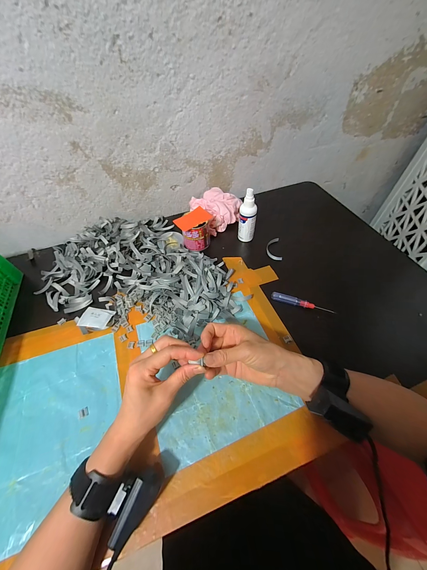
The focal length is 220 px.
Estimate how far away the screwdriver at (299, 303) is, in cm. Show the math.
Opposite edges: (271, 295), (335, 313)
Actual size across the line of sight ~ 13.3 cm
Size in the image = sqrt((335 - 271)**2 + (313 - 295)**2) = 66 px
Depth = focal length * actual size / size in the image = 220 * 13.3 / 66 = 44.3 cm
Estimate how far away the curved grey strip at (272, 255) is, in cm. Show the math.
Opposite edges: (274, 238), (278, 261)
Actual size across the line of sight ~ 5.6 cm
Size in the image = sqrt((278 - 274)**2 + (261 - 238)**2) = 23 px
Depth = focal length * actual size / size in the image = 220 * 5.6 / 23 = 53.6 cm
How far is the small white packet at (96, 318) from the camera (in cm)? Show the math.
Opposite edges: (77, 326), (115, 312)
Actual size across the line of sight ~ 7.9 cm
Size in the image = sqrt((115 - 77)**2 + (326 - 312)**2) = 40 px
Depth = focal length * actual size / size in the image = 220 * 7.9 / 40 = 43.5 cm
